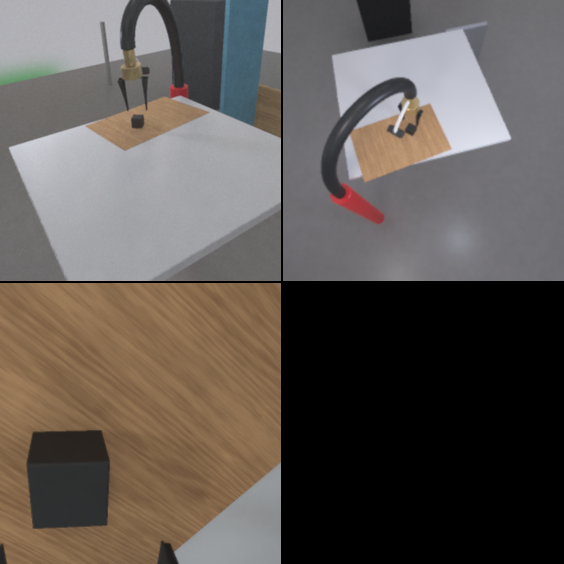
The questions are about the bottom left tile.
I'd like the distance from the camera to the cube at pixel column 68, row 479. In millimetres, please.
Estimated at 150 mm.
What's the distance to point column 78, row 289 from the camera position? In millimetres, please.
About 158 mm.
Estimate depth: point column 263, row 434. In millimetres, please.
Close to 215 mm.
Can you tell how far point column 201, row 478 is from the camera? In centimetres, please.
Its depth is about 21.9 cm.
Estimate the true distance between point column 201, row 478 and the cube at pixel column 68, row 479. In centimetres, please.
10.2 cm or so.
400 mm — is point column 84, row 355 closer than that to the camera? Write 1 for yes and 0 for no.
1
